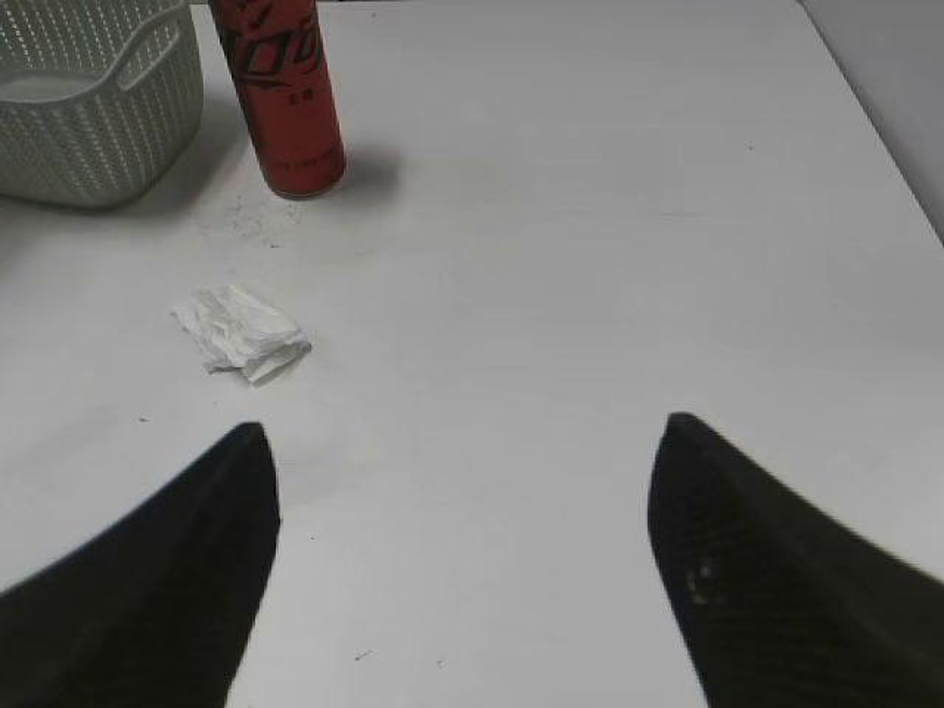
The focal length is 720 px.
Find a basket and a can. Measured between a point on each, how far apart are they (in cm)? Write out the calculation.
Basket: pixel (89, 132), depth ~ 39.7 cm
Can: pixel (282, 89), depth ~ 39.8 cm
Gap in the image plane ~ 10.7 cm
Depth gap = 39.8 - 39.7 = 0.1 cm
Total distance = sqrt(gap in the image plane**2 + depth gap**2) = sqrt(10.7**2 + 0.1**2) = 10.7 cm
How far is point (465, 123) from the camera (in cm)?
49.9
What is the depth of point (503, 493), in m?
0.330
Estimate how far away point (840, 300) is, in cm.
39.4
